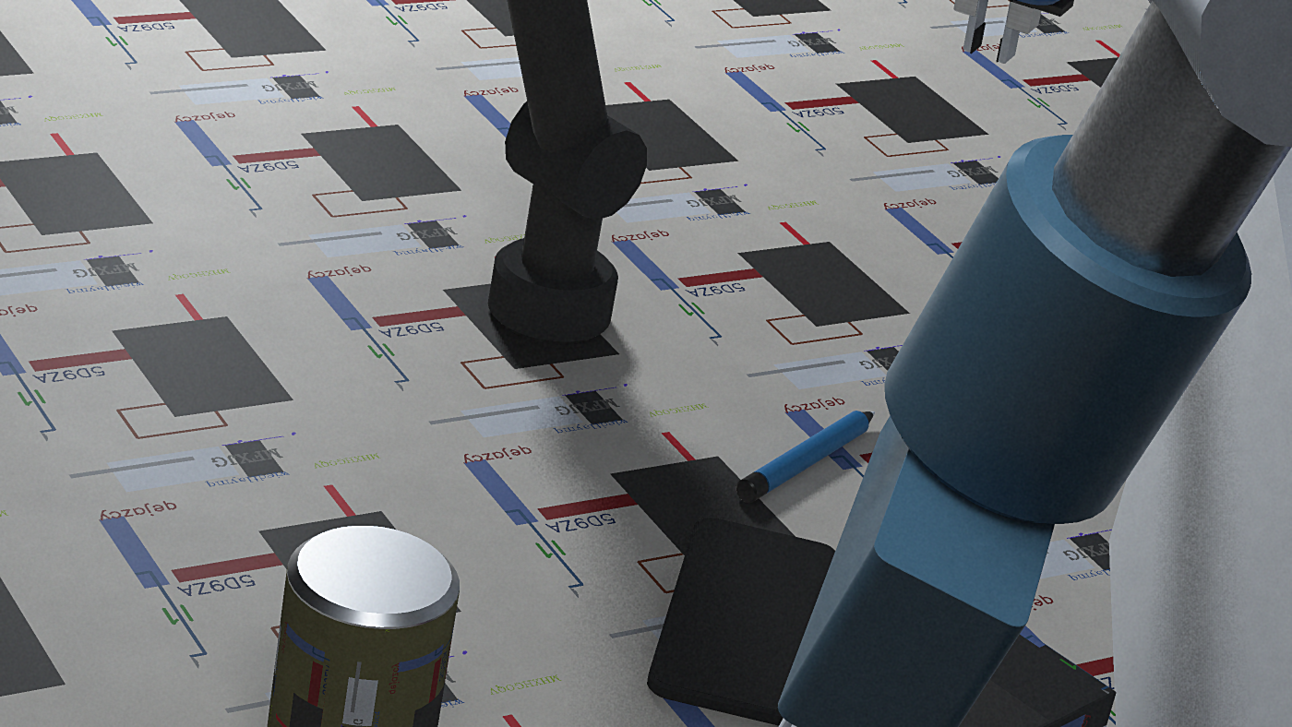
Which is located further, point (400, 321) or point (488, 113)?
point (488, 113)

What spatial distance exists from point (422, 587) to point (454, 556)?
22.3 centimetres

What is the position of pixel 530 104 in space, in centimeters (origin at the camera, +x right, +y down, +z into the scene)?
(-6.3, -14.1, 165.4)

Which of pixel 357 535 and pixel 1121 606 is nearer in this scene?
pixel 357 535

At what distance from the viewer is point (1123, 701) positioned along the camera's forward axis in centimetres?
147.1

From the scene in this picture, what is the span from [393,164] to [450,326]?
19.7 cm

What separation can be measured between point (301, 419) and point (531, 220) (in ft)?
0.622

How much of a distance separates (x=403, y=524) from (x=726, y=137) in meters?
0.542

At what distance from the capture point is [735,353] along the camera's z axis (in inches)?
68.48

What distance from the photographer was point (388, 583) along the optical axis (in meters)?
1.289

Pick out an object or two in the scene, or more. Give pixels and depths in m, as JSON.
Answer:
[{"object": "phone", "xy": [737, 618], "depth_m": 1.492}]

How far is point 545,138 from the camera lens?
65.42 inches

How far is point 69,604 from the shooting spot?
142.6cm

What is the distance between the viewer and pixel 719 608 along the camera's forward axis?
1.497 meters

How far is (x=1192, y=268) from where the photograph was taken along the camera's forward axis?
686 mm

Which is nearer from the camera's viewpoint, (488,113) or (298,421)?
(298,421)

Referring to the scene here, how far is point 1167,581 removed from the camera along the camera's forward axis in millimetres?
1412

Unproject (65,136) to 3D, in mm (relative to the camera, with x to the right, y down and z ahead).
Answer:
(-351, -137, 1838)
